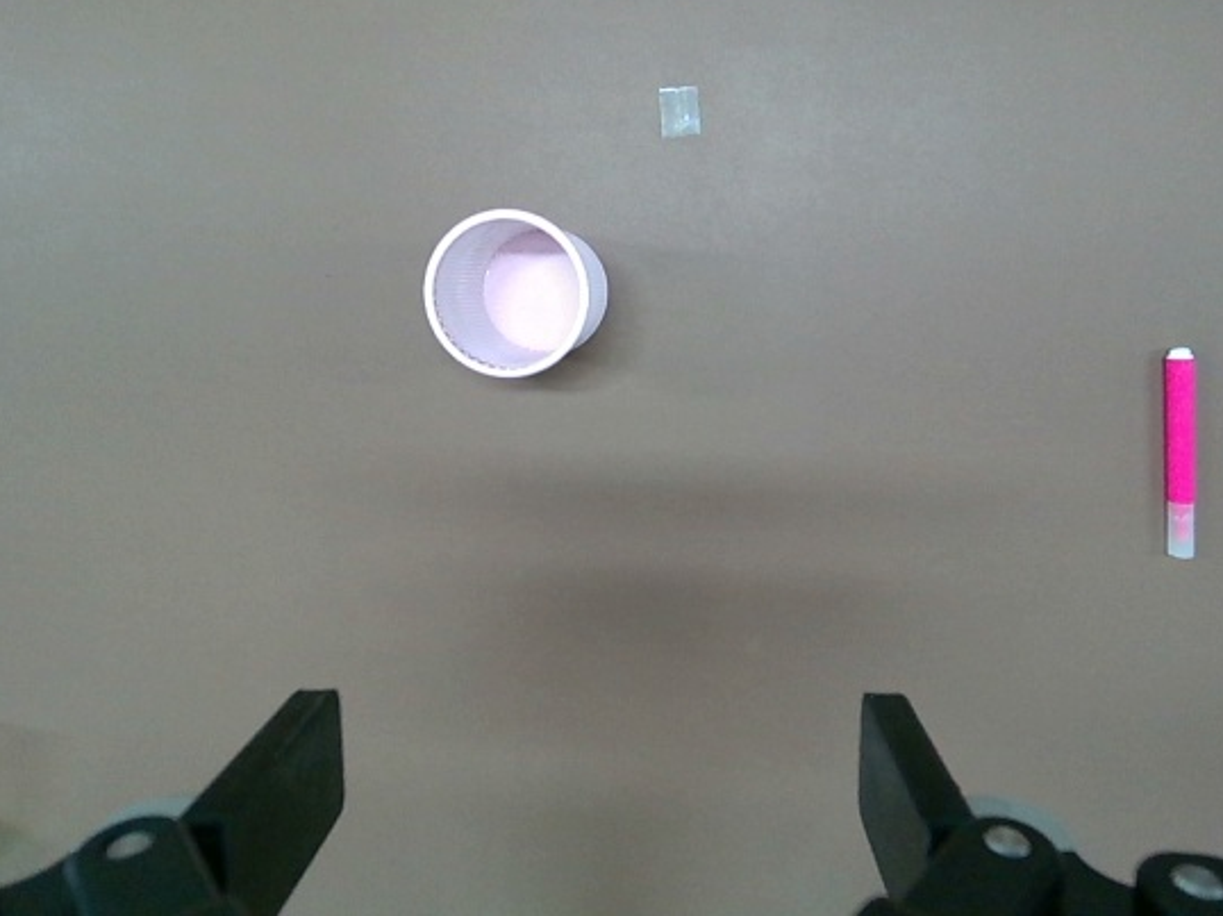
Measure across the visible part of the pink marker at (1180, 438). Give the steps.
Actual span ≈ 13.3 cm
Edge pixels: (1180, 348), (1180, 558)
Span in the image = 558 − 348 = 210 px
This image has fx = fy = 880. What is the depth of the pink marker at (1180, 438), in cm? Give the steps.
Distance = focal length × actual span ÷ span in the image = 880 × 13.3 ÷ 210 = 55.7 cm
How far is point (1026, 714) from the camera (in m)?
0.57
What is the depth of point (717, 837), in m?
0.60
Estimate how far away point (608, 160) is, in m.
0.54
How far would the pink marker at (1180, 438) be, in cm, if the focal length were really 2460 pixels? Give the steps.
Distance = focal length × actual span ÷ span in the image = 2460 × 13.3 ÷ 210 = 155.8 cm
